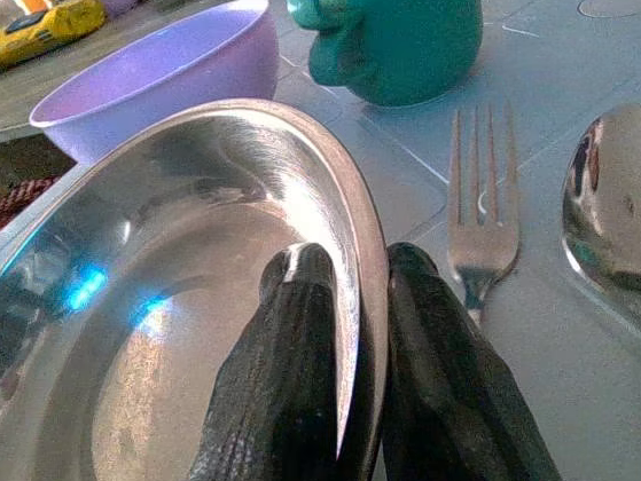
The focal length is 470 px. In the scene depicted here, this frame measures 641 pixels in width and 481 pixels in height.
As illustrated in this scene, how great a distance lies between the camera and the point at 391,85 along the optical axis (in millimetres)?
213

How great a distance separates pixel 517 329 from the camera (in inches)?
4.70

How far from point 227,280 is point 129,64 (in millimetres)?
208

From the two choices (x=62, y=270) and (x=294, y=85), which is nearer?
(x=62, y=270)

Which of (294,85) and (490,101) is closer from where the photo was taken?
(490,101)

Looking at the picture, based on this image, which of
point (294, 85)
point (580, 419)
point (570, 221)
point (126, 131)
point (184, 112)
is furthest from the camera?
point (294, 85)

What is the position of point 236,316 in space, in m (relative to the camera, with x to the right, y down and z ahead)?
(-0.027, 0.024, 0.147)

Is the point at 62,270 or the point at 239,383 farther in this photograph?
the point at 62,270

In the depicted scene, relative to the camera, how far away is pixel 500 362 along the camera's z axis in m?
0.067

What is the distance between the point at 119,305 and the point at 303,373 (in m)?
0.133

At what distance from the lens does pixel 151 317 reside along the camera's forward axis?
0.167 m

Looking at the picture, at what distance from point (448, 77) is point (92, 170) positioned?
0.509ft

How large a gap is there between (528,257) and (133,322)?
13.5 centimetres

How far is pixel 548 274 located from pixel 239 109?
101 millimetres

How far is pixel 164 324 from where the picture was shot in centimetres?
16.1

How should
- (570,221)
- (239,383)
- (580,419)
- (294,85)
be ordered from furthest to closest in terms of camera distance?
1. (294,85)
2. (570,221)
3. (580,419)
4. (239,383)

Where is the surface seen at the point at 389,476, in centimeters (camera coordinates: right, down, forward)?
(1.0, 3.5, 6.9)

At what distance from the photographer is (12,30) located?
0.916 meters

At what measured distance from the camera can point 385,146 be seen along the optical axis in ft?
0.681

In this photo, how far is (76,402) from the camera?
0.156 m

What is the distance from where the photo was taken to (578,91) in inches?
7.45

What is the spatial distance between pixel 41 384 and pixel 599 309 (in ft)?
0.571

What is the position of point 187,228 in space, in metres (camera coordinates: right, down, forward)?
(-0.050, -0.005, 0.174)
